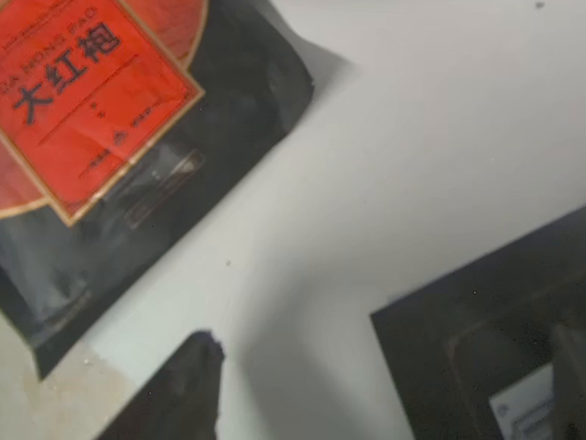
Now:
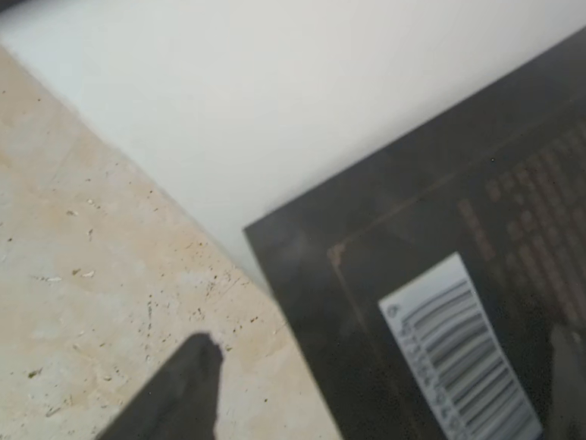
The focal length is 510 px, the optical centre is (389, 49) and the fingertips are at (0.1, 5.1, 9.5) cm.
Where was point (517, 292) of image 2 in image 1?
out of view
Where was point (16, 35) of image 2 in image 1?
[103, 344]
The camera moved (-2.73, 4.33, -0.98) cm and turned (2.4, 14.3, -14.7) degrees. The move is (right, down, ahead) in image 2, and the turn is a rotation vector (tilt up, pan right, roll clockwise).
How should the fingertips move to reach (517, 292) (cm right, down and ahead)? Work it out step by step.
Match in image 1: out of view, so can't triangulate
Estimated depth ≈ 9.7 cm
Right of the camera ≈ 2.4 cm
Down from the camera ≈ 4.3 cm
From the fingertips = (right, down, depth) - fingertips = (2.4, 4.3, 9.7) - (0.1, 5.1, 9.5) = (2.3, -0.8, 0.2) cm
Between the fingers? maybe
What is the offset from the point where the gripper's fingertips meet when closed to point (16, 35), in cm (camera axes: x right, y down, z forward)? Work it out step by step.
Match in image 1: (103, 344)
Lens distortion: small, but non-square pixels can throw off triangulation
Estimated depth ≈ 9.3 cm
Right of the camera = (x - centre x) · depth / focal length = (16 - 389) · 9.3 / 510 = -6.8 cm
Down from the camera = (y - centre y) · depth / focal length = (35 - 49) · 9.3 / 510 = -0.3 cm
From the fingertips = (right, down, depth) - fingertips = (-6.8, -0.3, 9.3) - (0.1, 5.1, 9.5) = (-6.9, -5.4, -0.2) cm
Between the fingers? no
